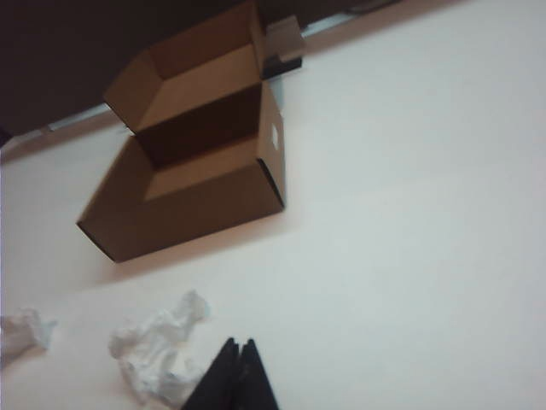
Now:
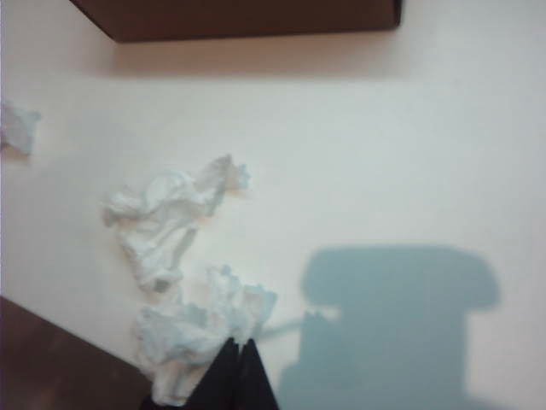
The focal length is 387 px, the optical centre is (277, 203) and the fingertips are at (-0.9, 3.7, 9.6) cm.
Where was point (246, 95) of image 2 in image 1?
[203, 264]
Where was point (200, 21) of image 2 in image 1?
[170, 232]
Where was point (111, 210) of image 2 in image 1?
[117, 337]
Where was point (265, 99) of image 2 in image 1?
[215, 263]
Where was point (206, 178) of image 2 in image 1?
[180, 308]
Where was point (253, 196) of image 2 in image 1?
[215, 318]
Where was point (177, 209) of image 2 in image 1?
[162, 334]
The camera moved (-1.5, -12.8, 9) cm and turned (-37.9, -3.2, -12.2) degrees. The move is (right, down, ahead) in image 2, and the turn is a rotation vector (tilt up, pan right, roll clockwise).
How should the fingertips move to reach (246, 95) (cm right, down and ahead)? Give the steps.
In image 1: (203, 264)
Lens distortion: small
With the camera's turn undone = (203, 264) rotated by (37.9, 3.2, 12.2) degrees = (235, -27)
Disparity in y = -27 - 95 = -122 px
Pixels from centre = -27 - 203 = -230 px
Depth = (focal length × move down - pixels from centre × move ahead) / disparity = (387 × (-12.8) - (-230) × 9) / (-122) = (-4953.6 - (-2070)) / (-122) = -2883.6 / (-122) = 23.6 cm
Right of the camera = (x - centre x) × depth / focal length = (246 - 277) × 23.6 / 387 = -1.9 cm
Down from the camera = (y - centre y) × depth / focal length = (95 - 203) × 23.6 / 387 = -6.6 cm
Offset = (right, down, depth) - fingertips = (-1.9, -6.6, 23.6) - (-0.9, 3.7, 9.6) = (-1.0, -10.3, 14.0) cm
Is that point where the fingertips would close? no
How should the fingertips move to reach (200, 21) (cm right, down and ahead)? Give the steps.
In image 1: (170, 232)
Lens distortion: small
With the camera's turn undone = (170, 232) rotated by (37.9, 3.2, 12.2) degrees = (200, -79)
Disparity in y = -79 - 21 = -100 px
Pixels from centre = -79 - 203 = -282 px
Depth = (focal length × move down - pixels from centre × move ahead) / disparity = (387 × (-12.8) - (-282) × 9) / (-100) = (-4953.6 - (-2538)) / (-100) = -2415.6 / (-100) = 24.2 cm
Right of the camera = (x - centre x) × depth / focal length = (200 - 277) × 24.2 / 387 = -4.8 cm
Down from the camera = (y - centre y) × depth / focal length = (21 - 203) × 24.2 / 387 = -11.4 cm
Offset = (right, down, depth) - fingertips = (-4.8, -11.4, 24.2) - (-0.9, 3.7, 9.6) = (-3.9, -15.1, 14.6) cm
Is that point where the fingertips would close? no
